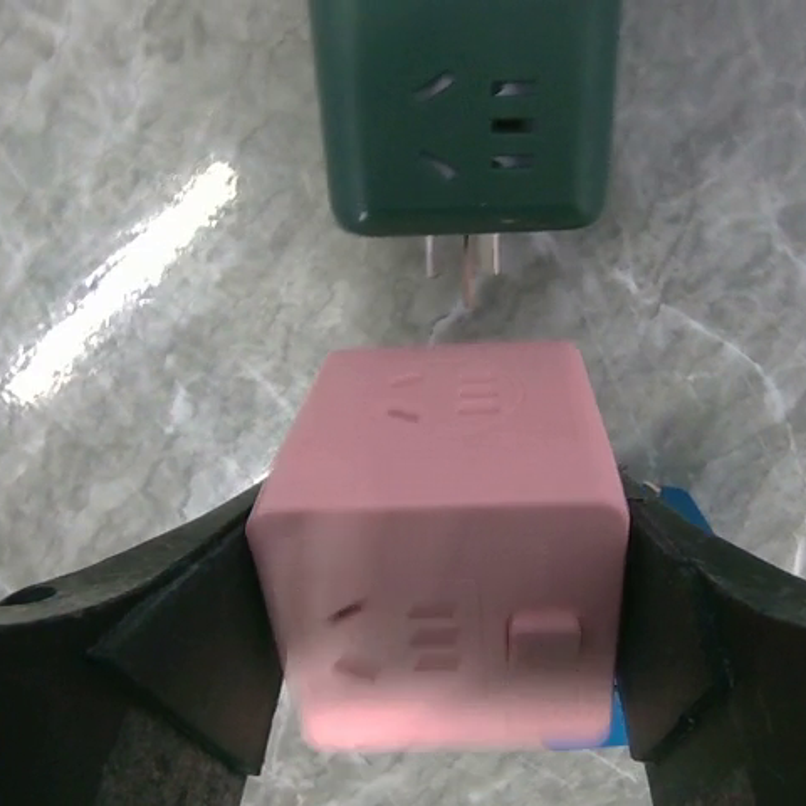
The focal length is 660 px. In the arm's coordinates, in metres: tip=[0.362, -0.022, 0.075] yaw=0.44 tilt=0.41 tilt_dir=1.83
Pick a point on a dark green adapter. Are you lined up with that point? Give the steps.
Dark green adapter: at (465, 109)
Going straight down, the gripper lands at: (451, 481)
Gap right in the image ≈ 0.005 m
Gap up in the image ≈ 0.077 m
Image right, in the arm's axes = (cos(yaw), sin(yaw)) = (cos(0.44), sin(0.44)) = (0.905, 0.426)
Image up, in the arm's axes = (-sin(yaw), cos(yaw)) = (-0.426, 0.905)
Move = gap right * image right + gap up * image up = 0.005 * (0.905, 0.426) + 0.077 * (-0.426, 0.905) = (-0.028, 0.072) m
New position = tip + move = (0.362, -0.022) + (-0.028, 0.072) = (0.334, 0.050) m
Length of the move = sqrt((-0.028)^2 + 0.072^2) = 0.077 m
Lined up (within 0.02 m)? 0.077 >= 0.02, so no
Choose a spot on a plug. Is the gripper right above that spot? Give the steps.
Plug: at (437, 554)
Going straight down, the gripper lands at: (451, 481)
Gap right in the image ≈ -0.004 m
Gap up in the image ≈ 0.016 m (as if seen from straight overhead; perspective puts the point's pixel below the landing spot)
Image right, in the arm's axes = (cos(yaw), sin(yaw)) = (cos(0.44), sin(0.44)) = (0.905, 0.426)
Image up, in the arm's axes = (-sin(yaw), cos(yaw)) = (-0.426, 0.905)
Move = gap right * image right + gap up * image up = -0.004 * (0.905, 0.426) + 0.016 * (-0.426, 0.905) = (-0.010, 0.013) m
New position = tip + move = (0.362, -0.022) + (-0.010, 0.013) = (0.352, -0.009) m
Length of the move = sqrt((-0.010)^2 + 0.013^2) = 0.016 m
Lined up (within 0.02 m)? 0.016 < 0.02, so yes
